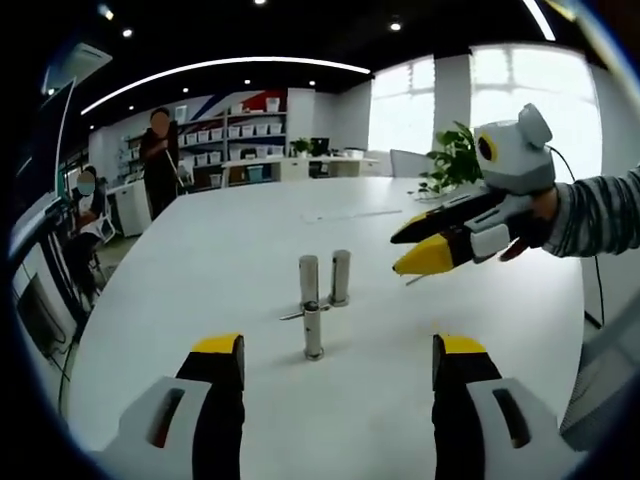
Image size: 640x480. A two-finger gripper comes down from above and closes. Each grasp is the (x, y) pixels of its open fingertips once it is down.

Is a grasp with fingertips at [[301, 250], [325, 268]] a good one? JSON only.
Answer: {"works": false, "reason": "misses"}

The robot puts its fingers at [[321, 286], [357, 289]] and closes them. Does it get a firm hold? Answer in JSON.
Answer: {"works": false, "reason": "slips"}

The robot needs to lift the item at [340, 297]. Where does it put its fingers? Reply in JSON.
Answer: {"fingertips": [[326, 279], [352, 275]]}

